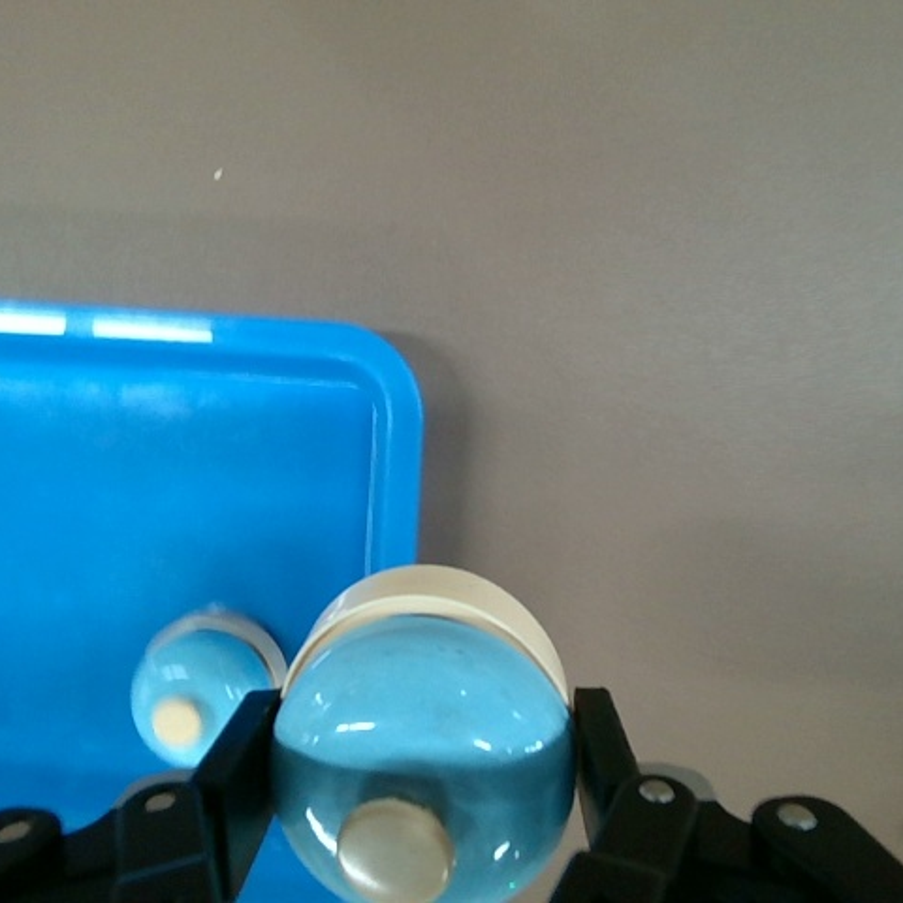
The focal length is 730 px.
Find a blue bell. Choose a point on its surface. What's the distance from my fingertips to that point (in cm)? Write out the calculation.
Where the fingertips would meet: pixel (426, 719), depth ≈ 16.4 cm
Blue bell: pixel (418, 749), depth ≈ 12.1 cm
Ahead = object depth - fingertip depth = 12.1 - 16.4 = -4.3 cm
Right of the fingertips ≈ 0.1 cm
Down from the fingertips ≈ -1.1 cm
Straight-line distance = √(ahead² + right² + down²) = √((-4.3)² + 0.1² + (-1.1)²) = 4.4 cm
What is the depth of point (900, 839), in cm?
31.7
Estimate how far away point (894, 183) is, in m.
0.288
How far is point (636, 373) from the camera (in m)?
0.303
